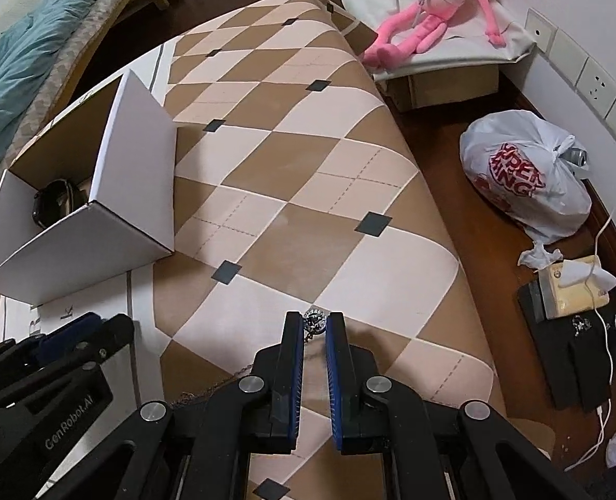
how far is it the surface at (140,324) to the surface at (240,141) Around 14.0 cm
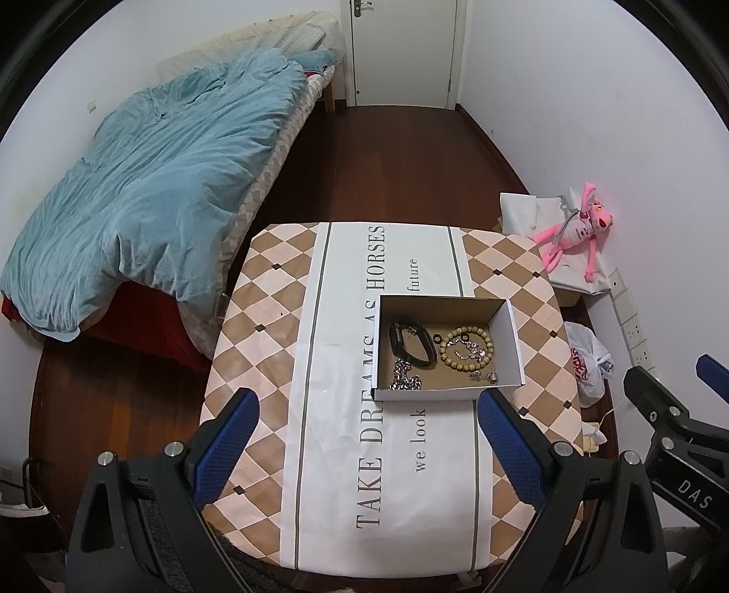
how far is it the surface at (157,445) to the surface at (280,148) Around 108.6 cm
